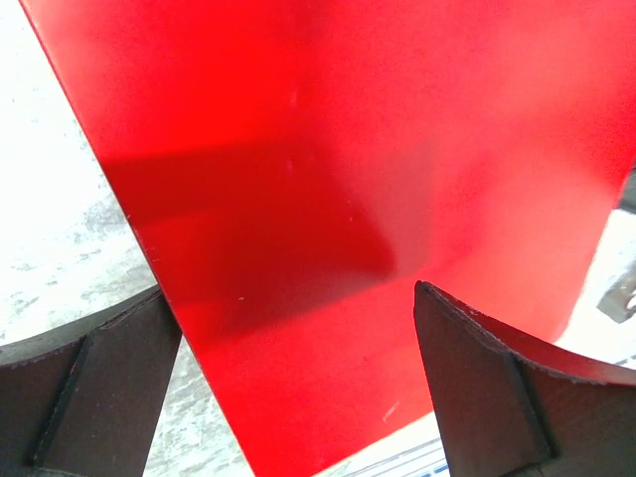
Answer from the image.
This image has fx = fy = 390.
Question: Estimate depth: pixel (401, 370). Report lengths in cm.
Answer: 18.1cm, roughly.

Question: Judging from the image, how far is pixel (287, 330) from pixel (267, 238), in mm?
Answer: 39mm or so.

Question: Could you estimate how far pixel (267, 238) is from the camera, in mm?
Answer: I'd estimate 116mm.

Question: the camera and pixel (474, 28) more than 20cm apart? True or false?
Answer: false

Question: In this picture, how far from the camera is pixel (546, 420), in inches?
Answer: Roughly 2.5in from the viewpoint.

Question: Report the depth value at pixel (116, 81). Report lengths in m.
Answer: It's about 0.085m away.

